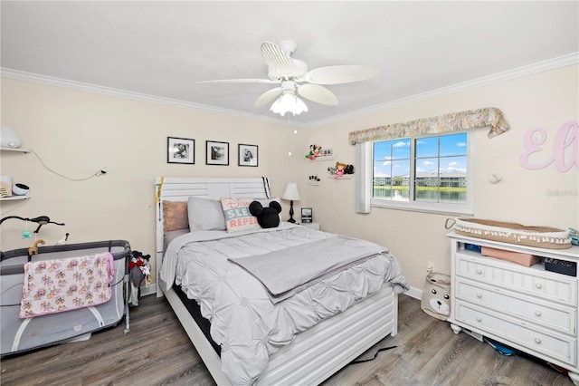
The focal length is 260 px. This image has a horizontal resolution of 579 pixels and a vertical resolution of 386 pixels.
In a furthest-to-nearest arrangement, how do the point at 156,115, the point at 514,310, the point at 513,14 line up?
the point at 156,115 → the point at 514,310 → the point at 513,14

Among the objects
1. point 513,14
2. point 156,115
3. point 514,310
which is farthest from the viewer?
point 156,115

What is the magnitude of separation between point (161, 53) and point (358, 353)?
9.27ft

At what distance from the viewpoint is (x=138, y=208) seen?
10.2 ft

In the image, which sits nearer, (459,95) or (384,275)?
(384,275)

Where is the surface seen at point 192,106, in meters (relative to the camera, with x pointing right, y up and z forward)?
(-1.28, 1.14, 3.39)

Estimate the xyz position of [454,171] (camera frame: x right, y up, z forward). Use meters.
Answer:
(1.83, 0.24, 2.85)

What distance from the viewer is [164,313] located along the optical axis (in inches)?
105

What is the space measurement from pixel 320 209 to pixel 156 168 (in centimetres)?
249

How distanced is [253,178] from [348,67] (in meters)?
2.60

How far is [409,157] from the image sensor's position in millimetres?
3244

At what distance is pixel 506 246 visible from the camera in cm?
210

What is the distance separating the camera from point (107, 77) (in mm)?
2527

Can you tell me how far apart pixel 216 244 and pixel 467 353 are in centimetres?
232

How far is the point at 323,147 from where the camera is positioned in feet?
13.6

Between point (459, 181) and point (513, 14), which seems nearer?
point (513, 14)

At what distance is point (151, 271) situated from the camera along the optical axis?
319 cm

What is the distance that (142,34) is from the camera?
5.86ft

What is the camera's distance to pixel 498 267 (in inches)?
84.2

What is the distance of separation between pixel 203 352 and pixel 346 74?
2159 millimetres

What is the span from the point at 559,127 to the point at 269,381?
2926mm

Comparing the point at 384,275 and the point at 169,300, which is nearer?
the point at 384,275

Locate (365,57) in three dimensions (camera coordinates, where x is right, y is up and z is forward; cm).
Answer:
(61, 110, 209)
